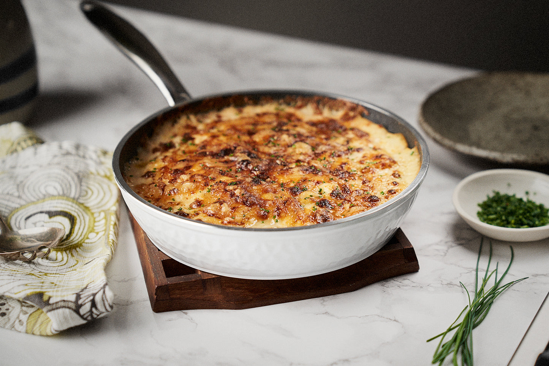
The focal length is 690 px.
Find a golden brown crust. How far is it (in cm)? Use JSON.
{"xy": [273, 165], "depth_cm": 57.8}
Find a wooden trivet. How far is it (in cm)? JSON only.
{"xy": [260, 293], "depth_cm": 52.0}
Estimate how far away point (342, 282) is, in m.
0.53
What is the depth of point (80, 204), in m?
0.60
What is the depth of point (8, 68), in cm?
71.6
